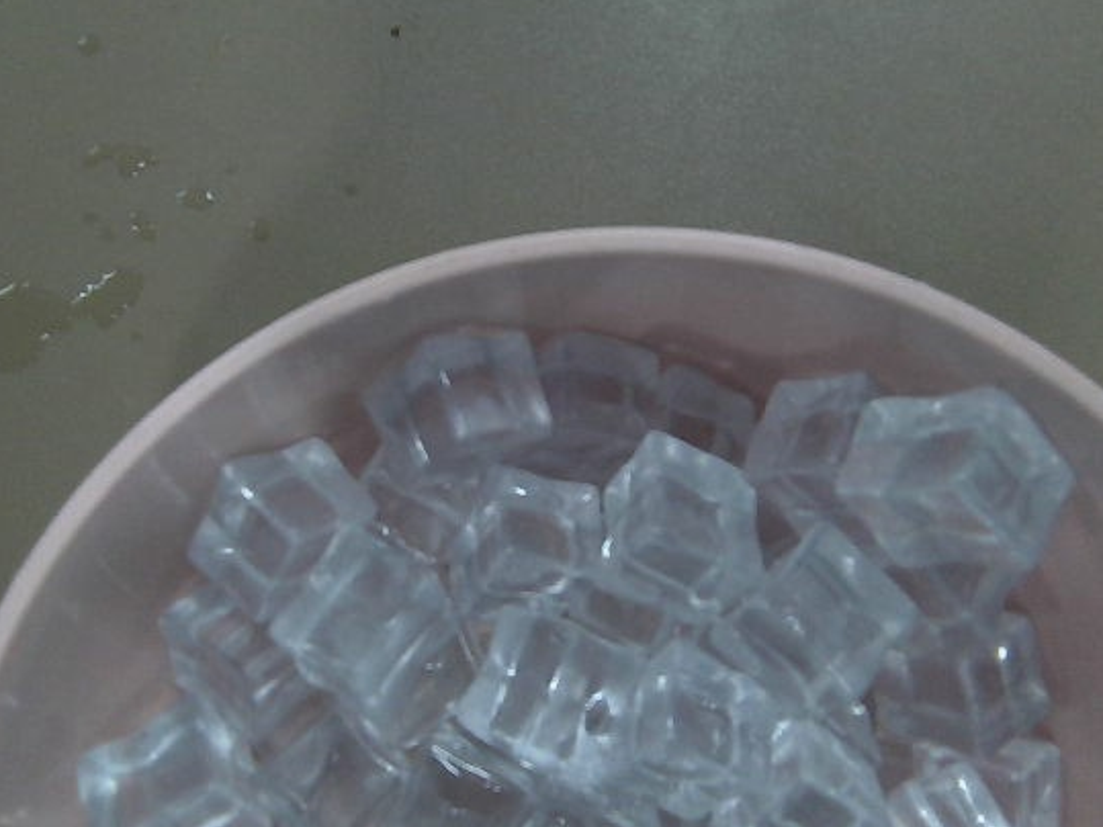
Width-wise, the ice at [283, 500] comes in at 3.0 cm.
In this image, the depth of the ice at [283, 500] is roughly 16.5 cm.
